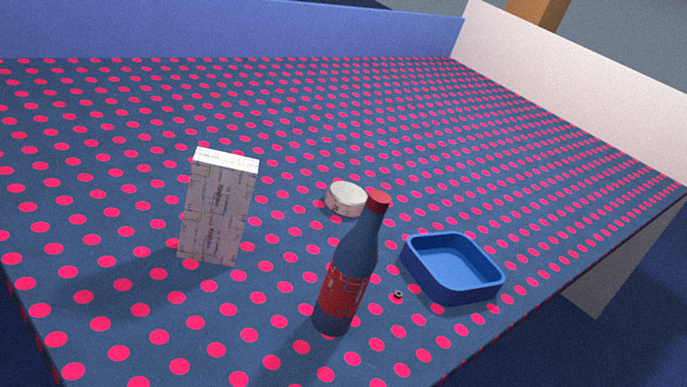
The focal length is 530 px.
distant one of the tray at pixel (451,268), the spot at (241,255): the tray at pixel (451,268)
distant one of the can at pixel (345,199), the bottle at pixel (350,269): the can
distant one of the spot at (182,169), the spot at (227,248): the spot at (182,169)
